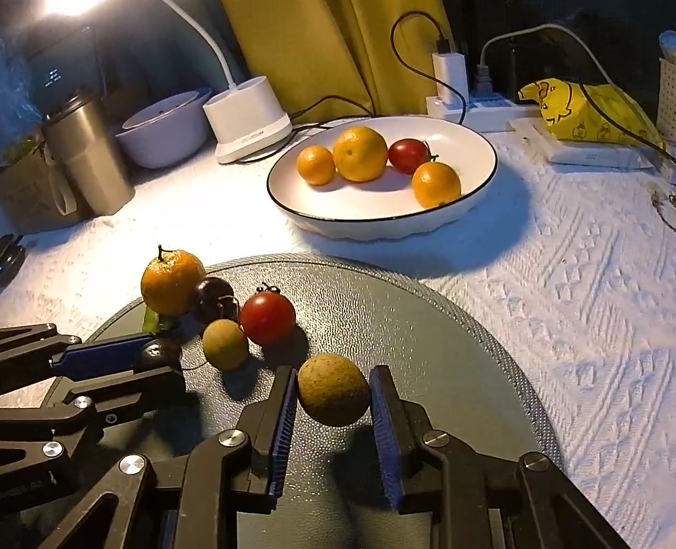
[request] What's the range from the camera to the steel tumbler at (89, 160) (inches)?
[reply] It's 11.9in away.
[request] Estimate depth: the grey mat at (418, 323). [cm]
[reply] The camera is 16.3cm from the grey mat at (418, 323).
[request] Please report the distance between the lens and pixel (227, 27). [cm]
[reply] I'd estimate 34.4cm.
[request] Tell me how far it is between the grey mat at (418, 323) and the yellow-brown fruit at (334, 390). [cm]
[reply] ~7.1cm
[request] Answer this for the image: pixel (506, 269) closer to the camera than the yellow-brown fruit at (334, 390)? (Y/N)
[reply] N
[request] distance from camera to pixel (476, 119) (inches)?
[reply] About 12.0in.
